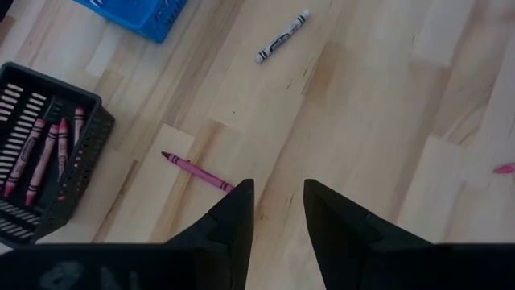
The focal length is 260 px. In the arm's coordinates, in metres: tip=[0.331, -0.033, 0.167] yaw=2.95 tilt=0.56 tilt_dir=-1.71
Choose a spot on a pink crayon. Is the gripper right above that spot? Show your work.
Pink crayon: at (198, 171)
Spot straight below the gripper: (274, 199)
Offset right in the picture ≈ -0.082 m
Offset up in the picture ≈ 0.029 m
Picture right, in the arm's axes = (cos(yaw), sin(yaw)) = (cos(2.95), sin(2.95)) = (-0.982, 0.190)
Picture up, in the arm's axes = (-sin(yaw), cos(yaw)) = (-0.190, -0.982)
Move = offset right · picture right + offset up · picture up = -0.082 · (-0.982, 0.190) + 0.029 · (-0.190, -0.982) = (0.075, -0.044) m
New position = tip + move = (0.331, -0.033) + (0.075, -0.044) = (0.406, -0.077) m
Length of the move = √(0.075² + (-0.044)²) = 0.087 m
Lined up (within 0.02 m)? 0.087 ≥ 0.02, so no
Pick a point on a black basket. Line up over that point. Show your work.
Black basket: at (40, 153)
Spot straight below the gripper: (274, 199)
Offset right in the picture ≈ -0.268 m
Offset up in the picture ≈ 0.052 m
Picture right, in the arm's axes = (cos(yaw), sin(yaw)) = (cos(2.95), sin(2.95)) = (-0.982, 0.190)
Picture up, in the arm's axes = (-sin(yaw), cos(yaw)) = (-0.190, -0.982)
Move = offset right · picture right + offset up · picture up = -0.268 · (-0.982, 0.190) + 0.052 · (-0.190, -0.982) = (0.253, -0.102) m
New position = tip + move = (0.331, -0.033) + (0.253, -0.102) = (0.584, -0.135) m
Length of the move = √(0.253² + (-0.102)²) = 0.273 m
Lined up before moving (within 0.02 m)? 0.273 ≥ 0.02, so no
